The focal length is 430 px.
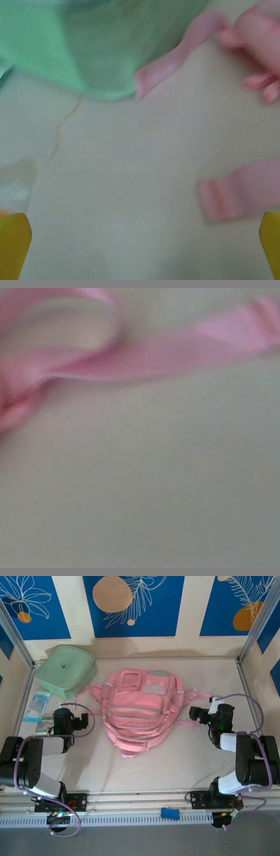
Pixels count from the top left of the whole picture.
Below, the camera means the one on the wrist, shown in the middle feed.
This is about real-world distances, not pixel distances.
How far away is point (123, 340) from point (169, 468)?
69 mm

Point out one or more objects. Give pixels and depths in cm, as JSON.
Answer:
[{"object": "looped strap", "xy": [157, 352], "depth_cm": 19.8}]

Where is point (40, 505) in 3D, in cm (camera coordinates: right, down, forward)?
(-3.9, 3.0, 16.5)

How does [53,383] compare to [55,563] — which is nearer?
[55,563]

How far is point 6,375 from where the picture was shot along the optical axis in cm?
17.8

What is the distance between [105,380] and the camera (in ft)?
0.635

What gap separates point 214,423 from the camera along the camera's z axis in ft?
0.579

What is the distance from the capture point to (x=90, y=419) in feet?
0.601

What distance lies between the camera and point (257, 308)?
0.194m

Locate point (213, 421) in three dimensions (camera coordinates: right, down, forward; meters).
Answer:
(0.028, -0.003, 0.177)

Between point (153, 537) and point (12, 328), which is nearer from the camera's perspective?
point (153, 537)

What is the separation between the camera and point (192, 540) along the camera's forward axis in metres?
0.154

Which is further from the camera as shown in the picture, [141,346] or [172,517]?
[141,346]

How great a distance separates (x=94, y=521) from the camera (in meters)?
0.160

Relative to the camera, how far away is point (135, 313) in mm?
212

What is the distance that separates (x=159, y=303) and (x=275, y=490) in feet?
0.348

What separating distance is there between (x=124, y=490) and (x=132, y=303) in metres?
0.100

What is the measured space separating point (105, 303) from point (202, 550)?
0.418 feet
